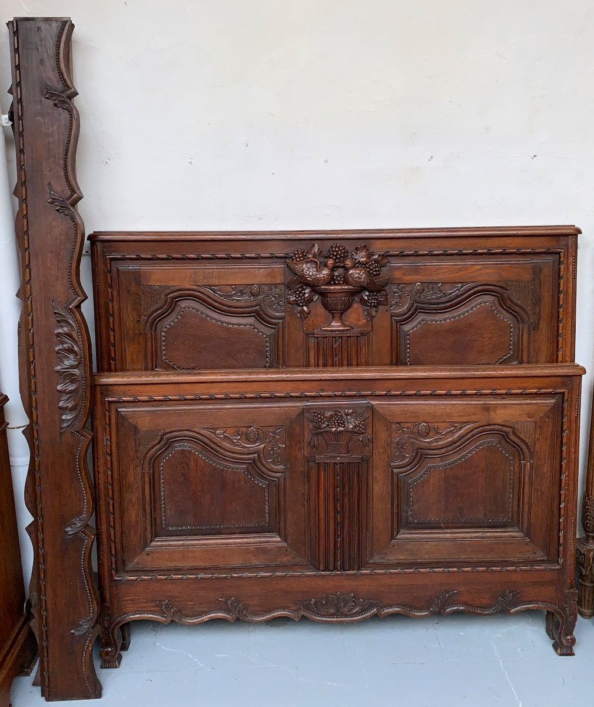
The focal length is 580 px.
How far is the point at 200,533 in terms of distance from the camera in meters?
1.98

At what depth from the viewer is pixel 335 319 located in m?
2.02

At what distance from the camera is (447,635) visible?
2.05 meters

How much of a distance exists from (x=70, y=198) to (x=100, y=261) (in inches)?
10.6

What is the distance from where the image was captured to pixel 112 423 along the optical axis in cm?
190

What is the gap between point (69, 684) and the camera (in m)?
1.82

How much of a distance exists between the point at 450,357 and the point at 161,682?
145cm

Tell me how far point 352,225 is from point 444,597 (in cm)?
133

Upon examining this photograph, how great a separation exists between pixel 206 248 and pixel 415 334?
0.79 metres

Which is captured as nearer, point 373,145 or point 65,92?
point 65,92

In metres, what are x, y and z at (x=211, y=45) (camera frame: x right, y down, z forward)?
(-0.29, -1.04, 1.95)

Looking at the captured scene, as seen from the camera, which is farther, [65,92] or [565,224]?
[565,224]

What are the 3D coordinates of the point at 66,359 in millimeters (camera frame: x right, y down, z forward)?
(-702, 17, 1767)

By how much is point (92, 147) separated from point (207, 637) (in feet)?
5.78

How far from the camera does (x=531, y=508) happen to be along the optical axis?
6.48 ft

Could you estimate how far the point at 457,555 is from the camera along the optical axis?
1.98 metres

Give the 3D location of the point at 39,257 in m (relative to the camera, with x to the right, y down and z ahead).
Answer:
(-0.77, -0.29, 1.73)

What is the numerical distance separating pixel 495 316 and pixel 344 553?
38.5 inches

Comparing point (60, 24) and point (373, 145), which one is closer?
point (60, 24)

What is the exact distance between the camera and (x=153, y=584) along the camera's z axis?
1956 millimetres

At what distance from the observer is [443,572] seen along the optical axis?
1975mm
